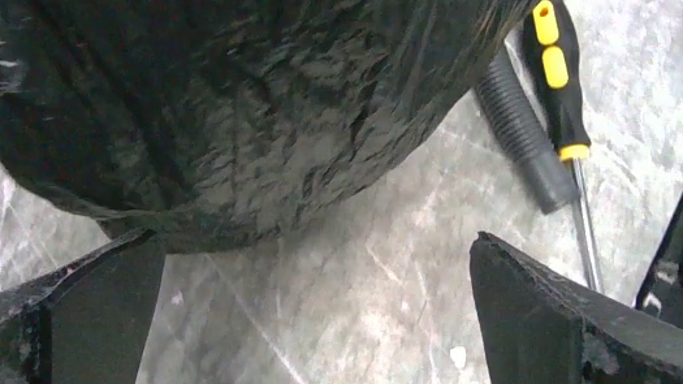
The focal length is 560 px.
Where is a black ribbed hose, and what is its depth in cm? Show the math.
Pixel: (501, 95)
Edges: (499, 142), (539, 122)
Span in pixels = sqrt((539 - 499)**2 + (142 - 122)**2) = 45 px
Physical span ~ 2.5 cm
Distance = focal length * physical span / span in pixels = 560 * 2.5 / 45 = 31.1 cm
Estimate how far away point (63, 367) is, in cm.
9.6
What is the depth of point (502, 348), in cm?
12.0
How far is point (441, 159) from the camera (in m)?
0.34
